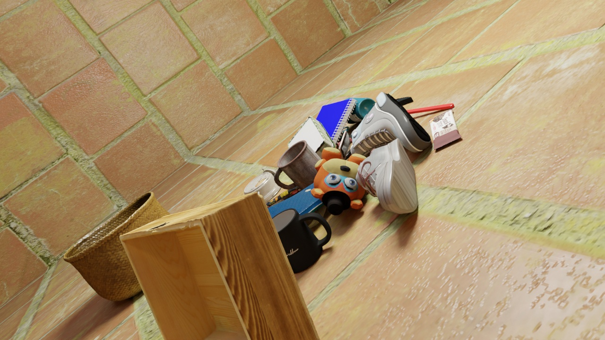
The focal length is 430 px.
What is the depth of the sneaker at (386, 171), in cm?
75.9
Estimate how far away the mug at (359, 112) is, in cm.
123.7
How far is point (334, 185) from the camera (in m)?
0.807
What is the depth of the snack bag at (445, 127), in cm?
89.0
